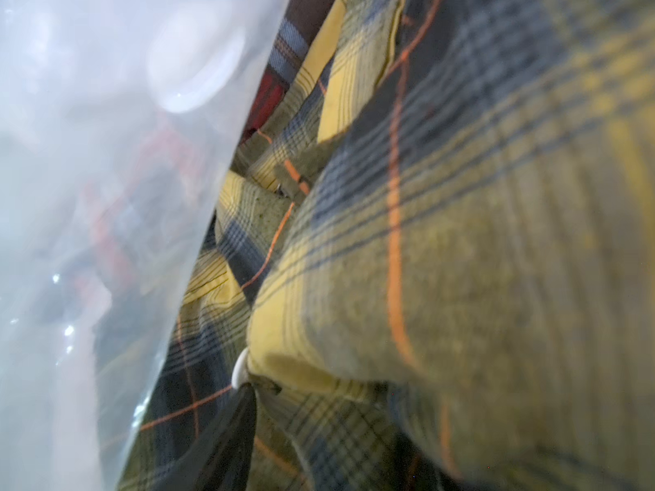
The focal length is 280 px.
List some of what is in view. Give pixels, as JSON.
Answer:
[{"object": "yellow plaid shirt", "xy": [496, 255]}]

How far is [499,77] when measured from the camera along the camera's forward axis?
0.05 meters

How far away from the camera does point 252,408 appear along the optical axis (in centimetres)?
8.6

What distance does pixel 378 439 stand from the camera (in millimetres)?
70

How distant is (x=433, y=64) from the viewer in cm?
5.3

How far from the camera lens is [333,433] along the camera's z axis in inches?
2.82

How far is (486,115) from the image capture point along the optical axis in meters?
0.05

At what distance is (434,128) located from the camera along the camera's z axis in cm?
5.2
